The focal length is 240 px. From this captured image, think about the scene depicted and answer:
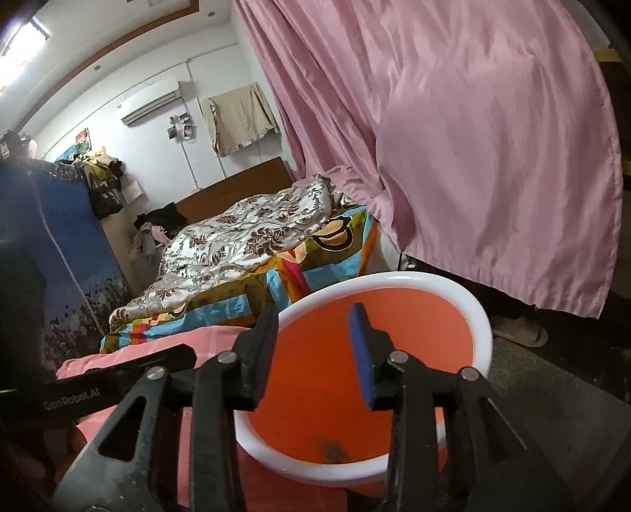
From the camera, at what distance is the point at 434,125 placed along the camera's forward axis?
34.4 centimetres

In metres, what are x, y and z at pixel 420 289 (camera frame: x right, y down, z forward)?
(0.137, 0.049, 0.278)

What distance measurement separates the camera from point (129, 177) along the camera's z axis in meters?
2.149

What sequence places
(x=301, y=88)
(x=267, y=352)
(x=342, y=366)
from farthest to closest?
(x=301, y=88) > (x=342, y=366) > (x=267, y=352)

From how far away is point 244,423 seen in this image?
173 millimetres

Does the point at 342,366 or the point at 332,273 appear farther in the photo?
the point at 332,273

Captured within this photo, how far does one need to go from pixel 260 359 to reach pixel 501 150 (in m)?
0.380

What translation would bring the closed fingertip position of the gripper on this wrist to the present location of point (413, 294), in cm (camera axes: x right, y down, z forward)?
(13.1, 1.9, 15.8)

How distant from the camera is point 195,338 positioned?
0.331m

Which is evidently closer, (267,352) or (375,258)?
(267,352)

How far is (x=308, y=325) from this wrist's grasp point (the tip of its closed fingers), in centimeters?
21.7

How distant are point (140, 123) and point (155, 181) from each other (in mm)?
809

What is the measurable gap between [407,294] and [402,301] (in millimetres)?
15

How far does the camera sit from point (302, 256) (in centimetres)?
69.5

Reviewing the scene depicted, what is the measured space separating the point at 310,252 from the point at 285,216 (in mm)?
479

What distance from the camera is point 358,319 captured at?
0.349ft

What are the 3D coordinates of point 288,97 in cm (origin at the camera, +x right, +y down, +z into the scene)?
(-15.4, -105.4, 142.7)

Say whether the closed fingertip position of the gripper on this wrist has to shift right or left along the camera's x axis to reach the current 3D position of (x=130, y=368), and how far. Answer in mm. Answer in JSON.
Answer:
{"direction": "left", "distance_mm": 92}

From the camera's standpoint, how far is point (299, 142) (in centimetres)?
185.6

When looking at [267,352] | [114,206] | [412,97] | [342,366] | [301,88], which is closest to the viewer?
[267,352]

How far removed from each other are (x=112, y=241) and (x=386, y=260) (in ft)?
7.543

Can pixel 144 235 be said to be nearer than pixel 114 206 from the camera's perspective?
No

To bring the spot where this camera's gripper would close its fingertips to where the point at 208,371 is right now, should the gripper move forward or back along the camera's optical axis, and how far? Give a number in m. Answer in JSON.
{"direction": "back", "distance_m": 0.059}

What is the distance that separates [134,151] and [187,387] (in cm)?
312.2

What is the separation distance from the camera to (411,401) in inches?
2.19

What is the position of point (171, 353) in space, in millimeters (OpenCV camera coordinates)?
(-90, 67, 128)

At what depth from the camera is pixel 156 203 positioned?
7.628ft
